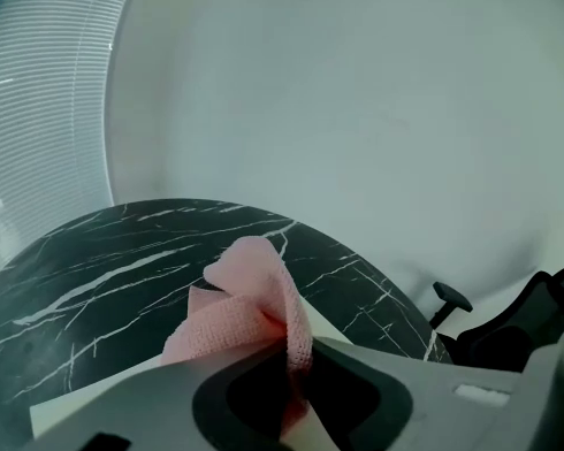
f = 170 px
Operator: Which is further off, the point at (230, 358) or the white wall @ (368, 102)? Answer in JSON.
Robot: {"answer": "white wall @ (368, 102)"}
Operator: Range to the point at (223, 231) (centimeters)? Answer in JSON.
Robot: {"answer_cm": 33.1}
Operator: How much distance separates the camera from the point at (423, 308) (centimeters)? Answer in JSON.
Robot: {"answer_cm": 59.8}
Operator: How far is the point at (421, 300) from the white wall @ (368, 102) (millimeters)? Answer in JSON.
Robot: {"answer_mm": 823}
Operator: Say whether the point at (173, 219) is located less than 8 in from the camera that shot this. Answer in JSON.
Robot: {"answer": false}
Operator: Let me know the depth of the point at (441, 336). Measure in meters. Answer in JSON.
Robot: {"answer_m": 0.443}
